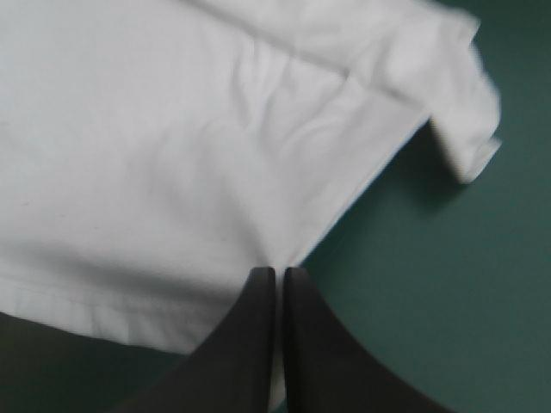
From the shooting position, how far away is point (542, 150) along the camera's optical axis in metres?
0.320

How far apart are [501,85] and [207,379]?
0.348 metres

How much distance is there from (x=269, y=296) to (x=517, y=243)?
0.840 ft

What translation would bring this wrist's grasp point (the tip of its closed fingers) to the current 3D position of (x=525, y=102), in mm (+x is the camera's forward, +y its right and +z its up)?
(210, 193, 97)

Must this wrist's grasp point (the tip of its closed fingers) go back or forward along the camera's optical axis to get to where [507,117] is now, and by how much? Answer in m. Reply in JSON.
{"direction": "forward", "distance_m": 0.206}

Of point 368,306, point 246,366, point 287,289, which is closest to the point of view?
point 246,366

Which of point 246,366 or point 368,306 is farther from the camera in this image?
point 368,306

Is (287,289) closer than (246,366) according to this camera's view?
No

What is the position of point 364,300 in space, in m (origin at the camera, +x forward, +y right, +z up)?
(0.286, 0.060, -0.077)

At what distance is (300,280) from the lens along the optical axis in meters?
0.109

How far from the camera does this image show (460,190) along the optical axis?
1.015 feet

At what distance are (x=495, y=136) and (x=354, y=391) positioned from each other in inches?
12.12

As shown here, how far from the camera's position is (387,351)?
0.278 meters

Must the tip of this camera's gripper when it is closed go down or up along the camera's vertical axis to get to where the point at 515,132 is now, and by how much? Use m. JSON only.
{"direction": "up", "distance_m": 0.072}

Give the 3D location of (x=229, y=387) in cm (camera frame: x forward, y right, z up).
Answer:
(6.5, -0.7, -3.1)

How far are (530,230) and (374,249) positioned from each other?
10.8cm

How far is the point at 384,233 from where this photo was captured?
0.300 meters

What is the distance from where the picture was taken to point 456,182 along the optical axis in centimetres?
31.1

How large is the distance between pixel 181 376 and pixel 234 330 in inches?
0.69

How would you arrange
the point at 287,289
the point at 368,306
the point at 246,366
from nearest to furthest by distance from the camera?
the point at 246,366 < the point at 287,289 < the point at 368,306

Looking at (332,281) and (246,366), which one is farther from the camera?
(332,281)

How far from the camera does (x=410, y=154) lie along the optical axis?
322mm

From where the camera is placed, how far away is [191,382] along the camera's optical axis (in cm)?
6.7

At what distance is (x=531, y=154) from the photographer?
318 millimetres

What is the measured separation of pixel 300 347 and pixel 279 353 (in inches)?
1.33

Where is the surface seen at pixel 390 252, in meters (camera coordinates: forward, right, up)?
(0.296, 0.080, -0.046)

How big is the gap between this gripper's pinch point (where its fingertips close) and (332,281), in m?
0.176
